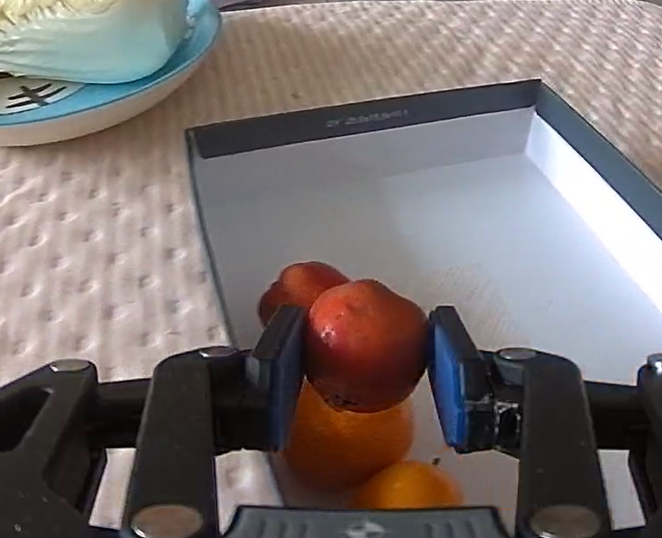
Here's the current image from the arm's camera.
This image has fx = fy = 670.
I want to know how far the napa cabbage located at x=44, y=5 is from the camera. Give it in centimeters. Leave out the unit. -> 31.2
Who is nearer to the camera, the red apple located at x=364, y=352 or pixel x=304, y=440? -> red apple located at x=364, y=352
In this picture, how far from the camera is the smaller orange located at x=406, y=487 in centimeters? Leave out the unit. -> 16.9
